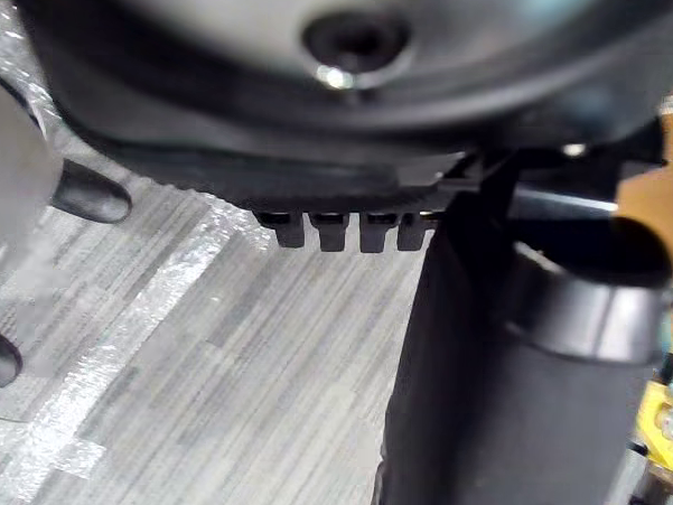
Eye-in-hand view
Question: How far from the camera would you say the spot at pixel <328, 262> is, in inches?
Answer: The camera is 27.2 inches from the spot at pixel <328, 262>.

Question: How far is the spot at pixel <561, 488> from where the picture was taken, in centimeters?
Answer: Roughly 4.6 centimeters from the viewpoint.

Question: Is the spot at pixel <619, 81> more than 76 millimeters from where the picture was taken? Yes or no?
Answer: No.

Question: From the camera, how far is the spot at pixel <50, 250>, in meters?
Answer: Somewhere near 0.510 meters.

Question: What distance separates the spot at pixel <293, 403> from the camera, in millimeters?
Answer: Around 672 millimeters.

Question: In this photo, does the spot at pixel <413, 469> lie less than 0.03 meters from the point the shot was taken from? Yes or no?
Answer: No.

